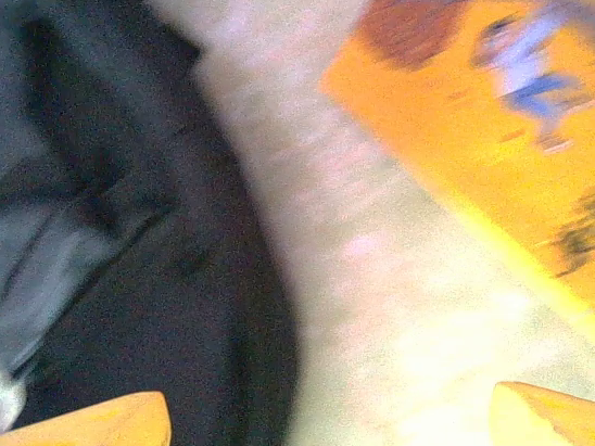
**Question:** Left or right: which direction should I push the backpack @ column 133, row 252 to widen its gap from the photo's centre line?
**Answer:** left

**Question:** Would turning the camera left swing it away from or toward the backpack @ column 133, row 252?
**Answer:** toward

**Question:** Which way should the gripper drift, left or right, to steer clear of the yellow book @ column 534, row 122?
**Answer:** left

